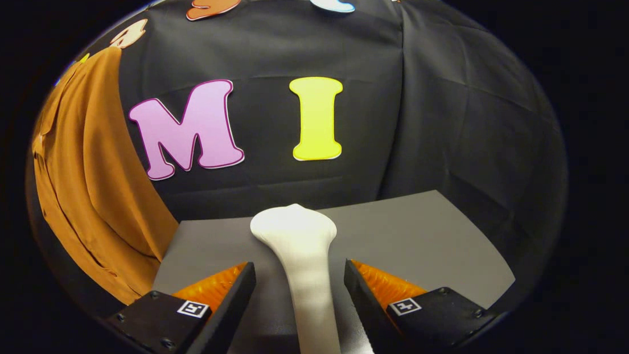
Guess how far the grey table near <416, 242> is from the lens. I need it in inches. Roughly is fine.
Measured from the camera, the grey table near <416, 242> is 9 in away.
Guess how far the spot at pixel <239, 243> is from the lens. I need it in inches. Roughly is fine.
Measured from the camera, the spot at pixel <239, 243> is 9 in away.
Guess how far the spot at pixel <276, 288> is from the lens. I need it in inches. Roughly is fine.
Measured from the camera, the spot at pixel <276, 288> is 7 in away.
